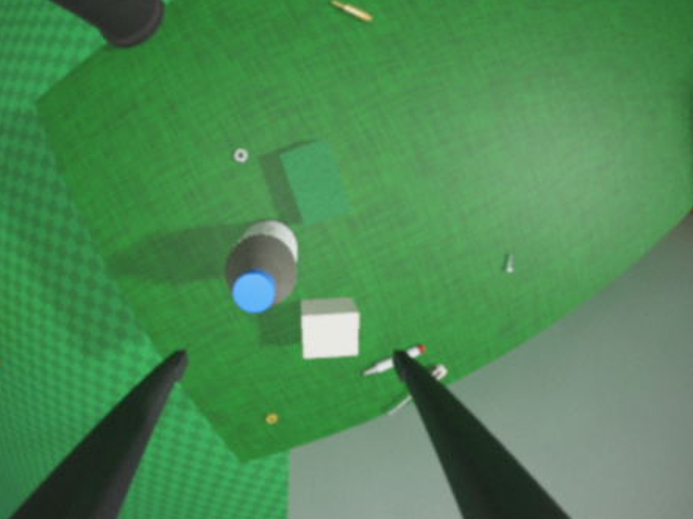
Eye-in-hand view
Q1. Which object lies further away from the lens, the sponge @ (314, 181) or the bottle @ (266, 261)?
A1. The sponge.

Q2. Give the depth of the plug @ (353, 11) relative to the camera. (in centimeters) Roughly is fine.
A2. Approx. 34 cm.

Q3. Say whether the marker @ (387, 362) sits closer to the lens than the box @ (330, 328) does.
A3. No.

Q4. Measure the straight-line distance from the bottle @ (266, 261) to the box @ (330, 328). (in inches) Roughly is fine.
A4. Approx. 6 in.

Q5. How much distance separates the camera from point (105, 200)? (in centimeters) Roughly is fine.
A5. Approx. 36 cm.

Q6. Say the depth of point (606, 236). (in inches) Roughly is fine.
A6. Approx. 19 in.

